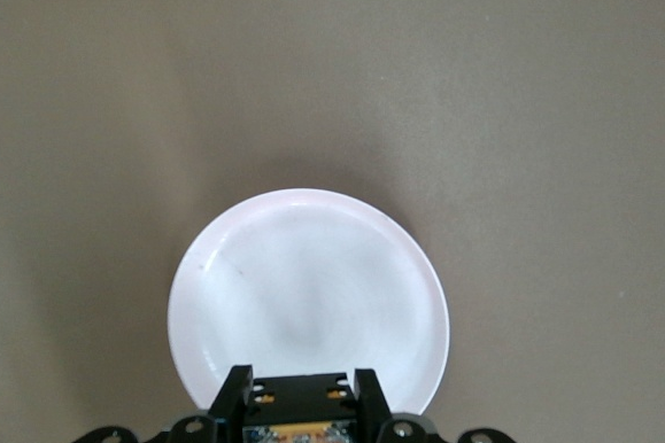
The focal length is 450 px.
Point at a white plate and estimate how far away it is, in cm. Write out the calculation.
Position in the image: (302, 281)
Opposite edges: (171, 296), (445, 303)
Size in the image = sqrt((445 - 171)^2 + (303 - 296)^2) = 274 px
True size ≈ 18.1 cm
Distance from the camera = focal length * true size / size in the image = 450 * 18.1 / 274 = 29.7 cm
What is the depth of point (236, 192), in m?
0.30
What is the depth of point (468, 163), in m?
0.28
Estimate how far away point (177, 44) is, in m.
0.29
